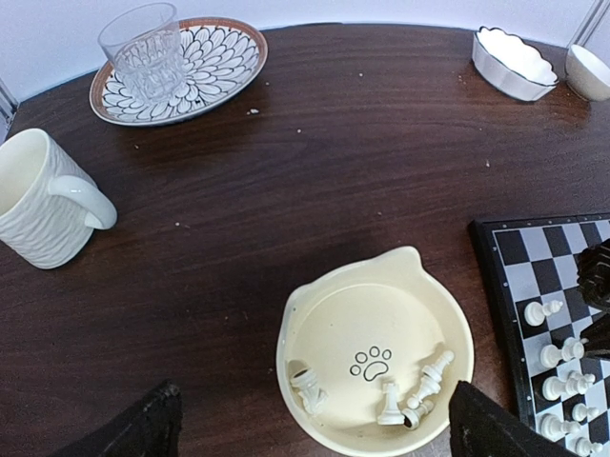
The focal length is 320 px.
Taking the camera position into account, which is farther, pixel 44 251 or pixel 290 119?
pixel 290 119

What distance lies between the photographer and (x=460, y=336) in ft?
0.631

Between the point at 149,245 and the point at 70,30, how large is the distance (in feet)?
1.195

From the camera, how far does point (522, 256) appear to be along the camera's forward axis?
0.784ft

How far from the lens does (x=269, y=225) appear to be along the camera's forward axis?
0.843 feet

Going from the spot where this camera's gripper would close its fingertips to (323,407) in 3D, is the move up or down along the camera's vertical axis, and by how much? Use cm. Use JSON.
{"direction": "down", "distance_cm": 5.8}

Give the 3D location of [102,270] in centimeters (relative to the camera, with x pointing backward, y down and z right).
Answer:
(-23.1, 2.8, -17.9)

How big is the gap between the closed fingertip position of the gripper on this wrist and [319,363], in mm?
115

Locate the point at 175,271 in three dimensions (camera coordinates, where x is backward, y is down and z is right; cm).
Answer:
(-23.5, 2.7, -10.9)

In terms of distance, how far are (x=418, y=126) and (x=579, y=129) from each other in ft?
0.978

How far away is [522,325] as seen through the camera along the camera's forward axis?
0.213 metres

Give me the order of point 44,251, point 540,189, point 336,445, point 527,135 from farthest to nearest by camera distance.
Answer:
1. point 527,135
2. point 540,189
3. point 44,251
4. point 336,445

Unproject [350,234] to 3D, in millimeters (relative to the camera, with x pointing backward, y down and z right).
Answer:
(-257, -2, 29)

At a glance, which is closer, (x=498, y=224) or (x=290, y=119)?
(x=498, y=224)

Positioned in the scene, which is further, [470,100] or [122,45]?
[470,100]

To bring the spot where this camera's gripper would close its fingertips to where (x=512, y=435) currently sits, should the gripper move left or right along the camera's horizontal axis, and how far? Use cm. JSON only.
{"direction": "right", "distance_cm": 4.7}

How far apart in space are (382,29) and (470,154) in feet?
0.833

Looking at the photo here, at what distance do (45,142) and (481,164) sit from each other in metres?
0.405

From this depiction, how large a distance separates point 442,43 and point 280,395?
504 millimetres

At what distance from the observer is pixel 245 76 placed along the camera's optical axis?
0.308 metres

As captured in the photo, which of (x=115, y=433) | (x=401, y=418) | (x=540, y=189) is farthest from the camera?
(x=540, y=189)

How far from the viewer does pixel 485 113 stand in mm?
337

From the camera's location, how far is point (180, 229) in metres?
0.250

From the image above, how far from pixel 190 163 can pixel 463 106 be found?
0.316m

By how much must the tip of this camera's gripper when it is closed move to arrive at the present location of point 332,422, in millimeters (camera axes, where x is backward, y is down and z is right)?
(-94, 68, 11)

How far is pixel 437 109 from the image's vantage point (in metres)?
0.331

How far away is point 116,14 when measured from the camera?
1.013 feet
